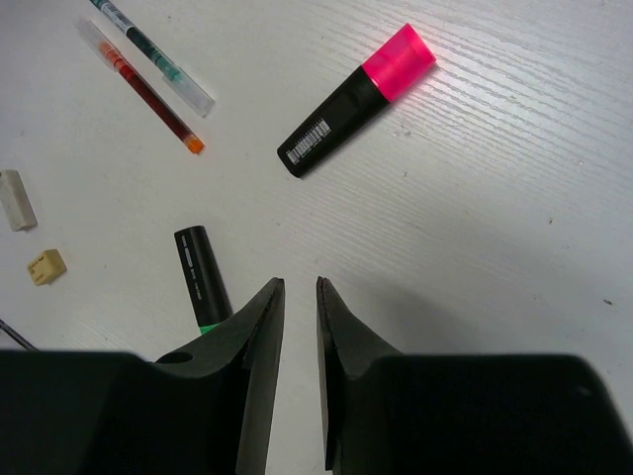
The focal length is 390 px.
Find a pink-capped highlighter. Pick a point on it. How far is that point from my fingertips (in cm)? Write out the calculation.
Where the fingertips would meet: at (300, 286), depth ≈ 14.9 cm
Pink-capped highlighter: at (394, 68), depth ≈ 20.9 cm
Ahead = object depth − fingertip depth = 20.9 − 14.9 = 6.0 cm
Right of the fingertips ≈ 4.8 cm
Down from the fingertips ≈ -11.1 cm
Total distance = √(ahead² + right² + down²) = √(6.0² + 4.8² + (-11.1)²) = 13.5 cm
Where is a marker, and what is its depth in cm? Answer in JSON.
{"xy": [91, 34], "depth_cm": 29.4}
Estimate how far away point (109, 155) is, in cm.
31.2
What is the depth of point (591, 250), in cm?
20.2
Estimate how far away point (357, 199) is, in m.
0.244
